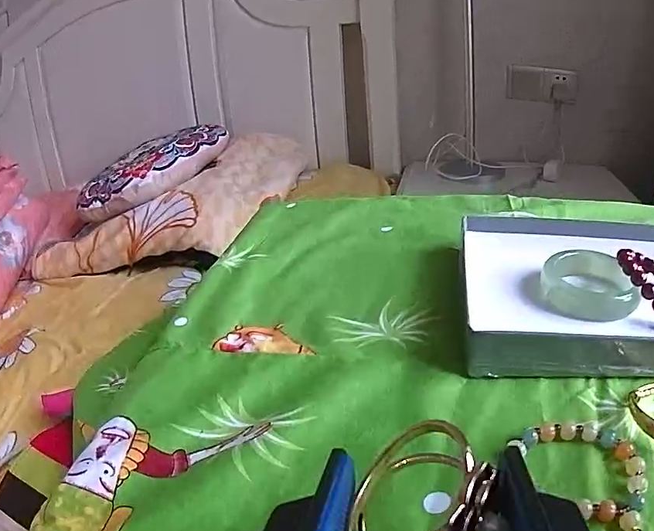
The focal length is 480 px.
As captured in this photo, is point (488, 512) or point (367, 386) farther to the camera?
point (367, 386)

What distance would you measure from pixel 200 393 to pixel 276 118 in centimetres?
99.9

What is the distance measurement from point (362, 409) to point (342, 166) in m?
0.958

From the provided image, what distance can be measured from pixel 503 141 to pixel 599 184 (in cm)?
26.5

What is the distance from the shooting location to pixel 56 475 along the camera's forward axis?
0.424 metres

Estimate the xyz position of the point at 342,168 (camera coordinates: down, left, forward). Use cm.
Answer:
(-23.2, -3.2, 113.0)

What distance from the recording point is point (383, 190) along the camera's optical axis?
3.396 feet

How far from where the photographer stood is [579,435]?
0.676 feet

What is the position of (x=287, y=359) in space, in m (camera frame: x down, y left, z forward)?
(0.058, 0.026, 0.299)

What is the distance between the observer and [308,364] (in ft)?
0.954

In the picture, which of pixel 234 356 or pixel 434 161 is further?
pixel 434 161

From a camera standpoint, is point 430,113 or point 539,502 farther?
point 430,113

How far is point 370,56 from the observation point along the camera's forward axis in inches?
40.81

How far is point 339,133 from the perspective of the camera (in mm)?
1156

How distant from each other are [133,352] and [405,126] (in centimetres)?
84.6

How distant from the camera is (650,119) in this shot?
96.5 cm

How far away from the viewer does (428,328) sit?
307 mm
